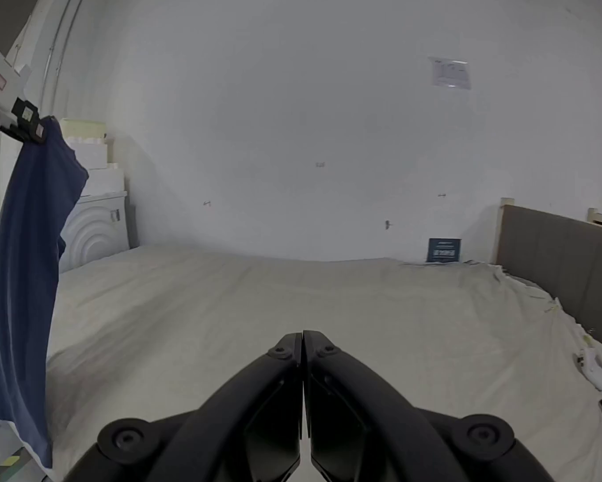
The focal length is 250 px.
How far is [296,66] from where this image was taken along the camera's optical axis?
1.08m

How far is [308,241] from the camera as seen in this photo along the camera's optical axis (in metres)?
1.28

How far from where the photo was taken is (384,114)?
106.1 centimetres

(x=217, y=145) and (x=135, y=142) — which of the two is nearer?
(x=217, y=145)

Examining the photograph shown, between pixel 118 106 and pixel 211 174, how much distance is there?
106.1 centimetres

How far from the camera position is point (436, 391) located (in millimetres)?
383

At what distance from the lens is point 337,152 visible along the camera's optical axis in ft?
3.78

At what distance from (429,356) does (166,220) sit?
1545 millimetres

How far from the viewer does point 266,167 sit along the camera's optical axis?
4.078ft

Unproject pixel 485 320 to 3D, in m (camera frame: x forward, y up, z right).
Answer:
(0.561, -0.233, 0.518)

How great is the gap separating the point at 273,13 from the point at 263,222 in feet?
3.97

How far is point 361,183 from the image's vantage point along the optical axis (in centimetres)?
116.2

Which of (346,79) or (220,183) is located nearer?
(346,79)

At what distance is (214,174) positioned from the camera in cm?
131.3

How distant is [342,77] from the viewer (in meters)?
1.05

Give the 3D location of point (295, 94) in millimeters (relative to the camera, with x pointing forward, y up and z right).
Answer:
(1125, 734, -34)

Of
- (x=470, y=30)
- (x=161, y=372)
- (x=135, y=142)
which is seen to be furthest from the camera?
(x=135, y=142)

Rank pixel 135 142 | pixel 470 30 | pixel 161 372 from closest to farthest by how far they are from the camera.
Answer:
pixel 161 372, pixel 470 30, pixel 135 142

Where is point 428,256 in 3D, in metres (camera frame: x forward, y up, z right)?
(1.168, -0.087, 0.643)

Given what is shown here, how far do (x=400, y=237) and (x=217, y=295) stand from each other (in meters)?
0.88

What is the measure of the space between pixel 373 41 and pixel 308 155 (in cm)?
70.8

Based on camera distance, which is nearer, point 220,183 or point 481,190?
point 481,190

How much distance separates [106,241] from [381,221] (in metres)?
1.56
